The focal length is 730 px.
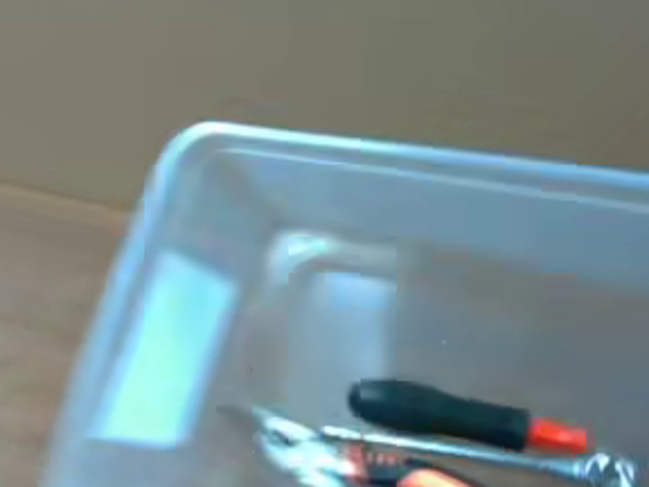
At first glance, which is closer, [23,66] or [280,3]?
[280,3]

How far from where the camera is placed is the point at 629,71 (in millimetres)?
547

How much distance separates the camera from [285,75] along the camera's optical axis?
0.622 metres

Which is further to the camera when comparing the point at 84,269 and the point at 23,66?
the point at 23,66

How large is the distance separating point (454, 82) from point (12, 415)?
0.401m

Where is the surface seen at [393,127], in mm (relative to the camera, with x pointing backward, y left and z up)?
(-613, -56, 95)

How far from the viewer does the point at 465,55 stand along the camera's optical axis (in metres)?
0.576

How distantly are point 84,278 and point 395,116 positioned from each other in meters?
0.284

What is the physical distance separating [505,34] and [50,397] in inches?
16.22

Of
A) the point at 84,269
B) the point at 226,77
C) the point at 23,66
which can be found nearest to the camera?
the point at 84,269

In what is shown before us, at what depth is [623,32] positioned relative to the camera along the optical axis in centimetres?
53.9

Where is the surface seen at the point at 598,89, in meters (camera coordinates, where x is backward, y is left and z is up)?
(-0.558, -0.201, 0.113)

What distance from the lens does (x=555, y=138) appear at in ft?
1.901

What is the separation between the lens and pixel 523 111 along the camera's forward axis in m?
0.578

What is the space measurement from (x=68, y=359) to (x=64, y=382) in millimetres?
27

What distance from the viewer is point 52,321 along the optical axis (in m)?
0.508

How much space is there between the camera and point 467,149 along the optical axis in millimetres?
602

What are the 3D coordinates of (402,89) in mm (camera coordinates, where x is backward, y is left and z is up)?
(-599, -61, 123)

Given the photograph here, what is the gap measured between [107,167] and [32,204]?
0.081 m

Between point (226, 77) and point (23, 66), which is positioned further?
point (23, 66)

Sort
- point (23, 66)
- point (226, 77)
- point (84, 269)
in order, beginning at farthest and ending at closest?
point (23, 66) > point (226, 77) > point (84, 269)

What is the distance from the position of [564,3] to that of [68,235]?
0.446 metres

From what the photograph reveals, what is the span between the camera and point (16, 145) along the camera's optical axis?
2.390 feet
